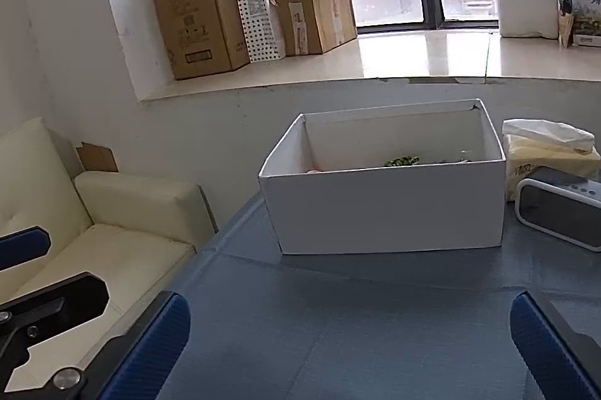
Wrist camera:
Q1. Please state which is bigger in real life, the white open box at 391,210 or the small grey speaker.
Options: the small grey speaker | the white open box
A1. the white open box

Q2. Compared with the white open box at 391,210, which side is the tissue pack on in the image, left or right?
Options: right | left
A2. right

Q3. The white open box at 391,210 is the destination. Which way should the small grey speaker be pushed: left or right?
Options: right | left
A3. left

